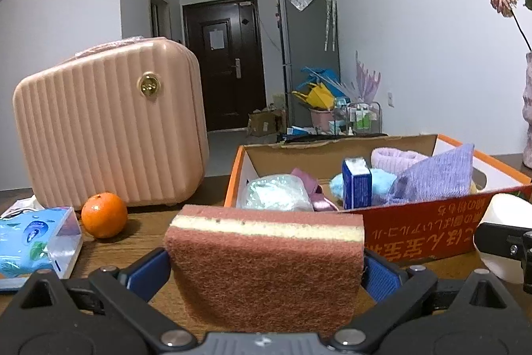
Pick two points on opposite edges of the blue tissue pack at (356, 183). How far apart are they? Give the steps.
Real span: about 2.8 cm
Endpoints: (343, 184), (372, 182)
Span in the image = sqrt((372 - 343)^2 + (184 - 182)^2) = 29 px
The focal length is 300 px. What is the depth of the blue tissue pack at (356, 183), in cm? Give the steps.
Depth = focal length * real span / span in the image = 300 * 2.8 / 29 = 29.0 cm
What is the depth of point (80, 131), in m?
0.354
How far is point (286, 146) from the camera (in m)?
0.434
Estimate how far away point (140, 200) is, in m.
0.398
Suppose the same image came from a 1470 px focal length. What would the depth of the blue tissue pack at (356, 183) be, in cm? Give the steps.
Depth = focal length * real span / span in the image = 1470 * 2.8 / 29 = 141.9 cm
